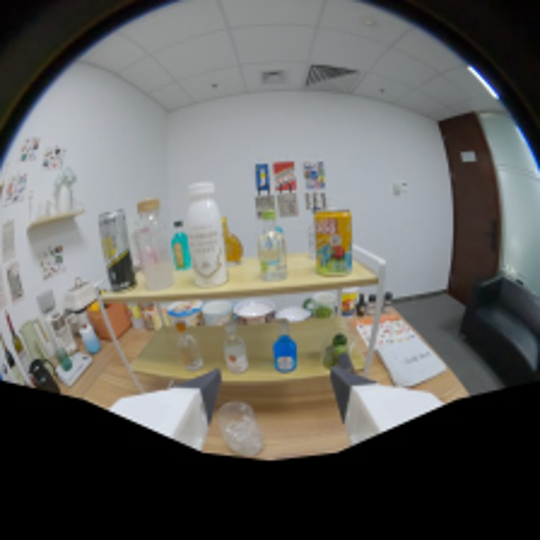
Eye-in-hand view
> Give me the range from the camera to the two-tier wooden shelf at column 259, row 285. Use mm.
The depth is 288 mm.
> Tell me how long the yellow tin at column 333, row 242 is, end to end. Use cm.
It comes to about 8.6 cm.
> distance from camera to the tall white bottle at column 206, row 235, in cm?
27.3 cm from the camera.
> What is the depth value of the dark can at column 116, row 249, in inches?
I'd estimate 11.1 in.
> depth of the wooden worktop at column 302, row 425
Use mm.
Depth: 361 mm.
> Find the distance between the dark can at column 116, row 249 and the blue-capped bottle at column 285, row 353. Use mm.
About 332 mm apart.
